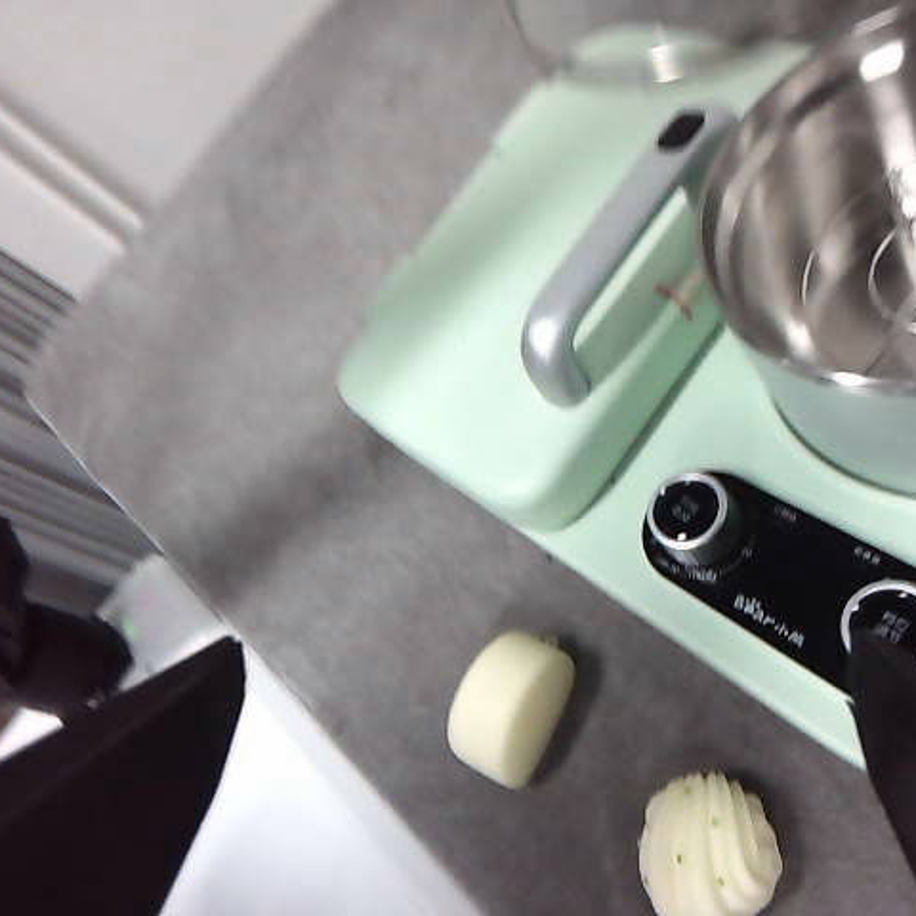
The width across the smooth cream roll works out to 47 mm.
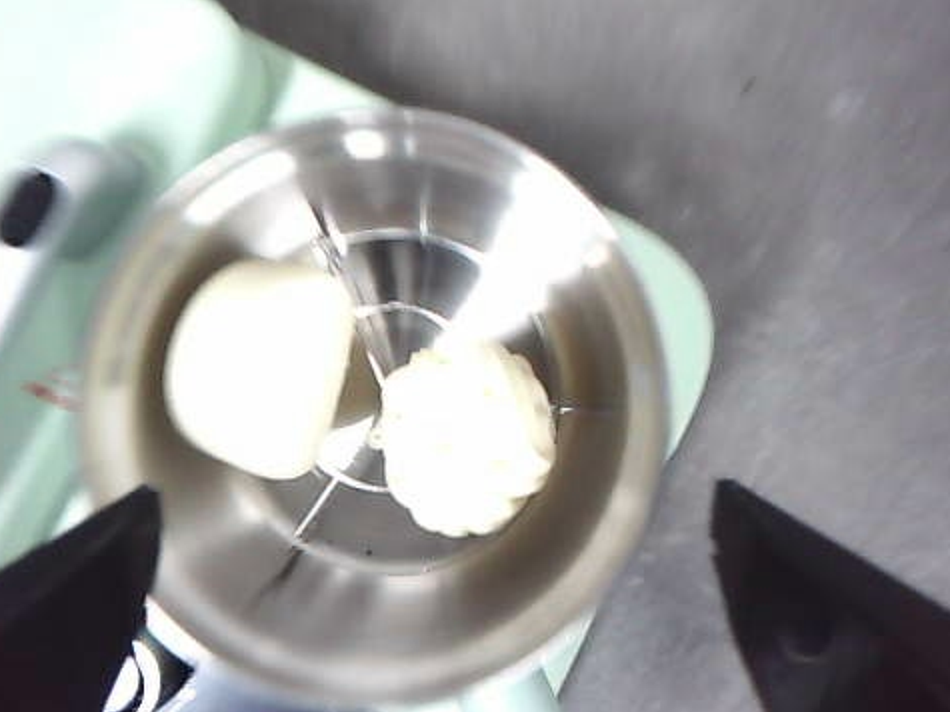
The width across the pleated round bun works out to 49 mm.
